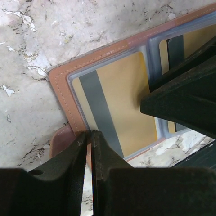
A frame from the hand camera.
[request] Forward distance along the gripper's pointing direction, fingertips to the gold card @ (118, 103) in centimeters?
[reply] 1.7 centimeters in the pointing direction.
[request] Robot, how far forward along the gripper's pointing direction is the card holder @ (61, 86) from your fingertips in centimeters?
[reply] Close to 1.5 centimeters.
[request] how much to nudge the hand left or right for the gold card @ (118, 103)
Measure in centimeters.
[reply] Looks like 2.2 centimeters right.
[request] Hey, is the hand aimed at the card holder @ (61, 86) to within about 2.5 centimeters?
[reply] No
